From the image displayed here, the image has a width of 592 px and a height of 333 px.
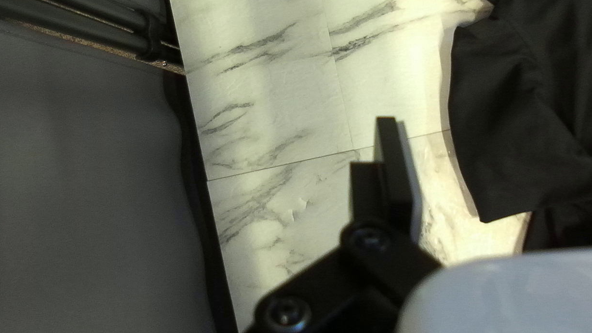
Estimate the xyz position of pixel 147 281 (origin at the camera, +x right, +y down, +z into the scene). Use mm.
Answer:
(-126, 97, 459)

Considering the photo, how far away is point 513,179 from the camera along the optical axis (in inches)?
17.75

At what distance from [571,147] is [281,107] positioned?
0.271 m

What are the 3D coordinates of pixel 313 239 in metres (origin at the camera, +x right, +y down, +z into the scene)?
(0.018, 0.073, 0.523)

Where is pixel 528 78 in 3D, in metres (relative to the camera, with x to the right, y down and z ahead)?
(0.205, -0.078, 0.443)

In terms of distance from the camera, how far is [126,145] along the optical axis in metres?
0.469

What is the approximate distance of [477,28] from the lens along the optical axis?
0.456m

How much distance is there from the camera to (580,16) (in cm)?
43.6

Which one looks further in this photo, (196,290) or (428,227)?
(196,290)

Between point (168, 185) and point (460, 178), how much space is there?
0.283 meters

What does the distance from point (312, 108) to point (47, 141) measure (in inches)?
9.45

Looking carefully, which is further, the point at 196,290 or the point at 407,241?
the point at 196,290

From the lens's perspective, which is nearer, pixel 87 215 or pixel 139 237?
pixel 87 215

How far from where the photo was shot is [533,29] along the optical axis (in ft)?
1.464

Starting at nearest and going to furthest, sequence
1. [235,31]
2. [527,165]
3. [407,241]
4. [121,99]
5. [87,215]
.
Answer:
[407,241]
[87,215]
[527,165]
[121,99]
[235,31]

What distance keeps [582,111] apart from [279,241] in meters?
0.308

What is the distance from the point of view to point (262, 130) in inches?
20.85

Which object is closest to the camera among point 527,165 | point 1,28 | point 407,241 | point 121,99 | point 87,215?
point 407,241

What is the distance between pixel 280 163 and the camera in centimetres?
52.7

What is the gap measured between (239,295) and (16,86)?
289mm

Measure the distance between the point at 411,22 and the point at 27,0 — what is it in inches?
12.69

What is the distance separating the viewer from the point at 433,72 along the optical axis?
48.9 cm

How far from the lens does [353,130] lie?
1.671 ft
